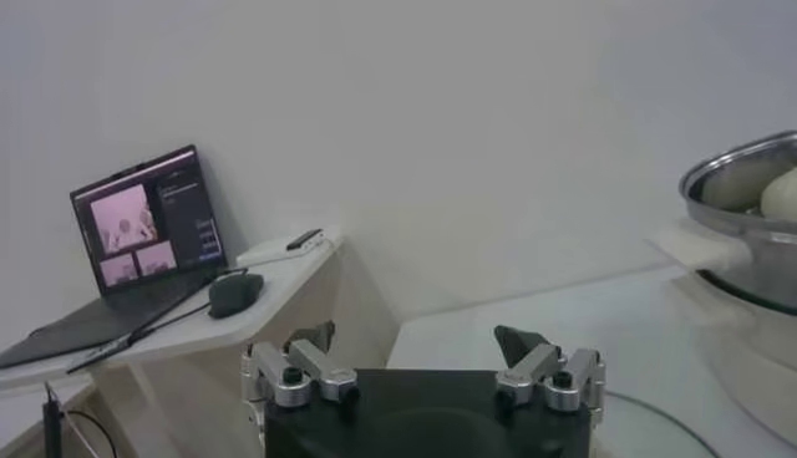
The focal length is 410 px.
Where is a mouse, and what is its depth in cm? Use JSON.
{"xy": [233, 293], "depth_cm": 55.2}
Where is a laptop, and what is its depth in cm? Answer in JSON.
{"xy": [142, 210], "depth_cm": 86.6}
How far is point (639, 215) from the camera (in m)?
0.675
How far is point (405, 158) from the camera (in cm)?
73.4
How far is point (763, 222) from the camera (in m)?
0.297
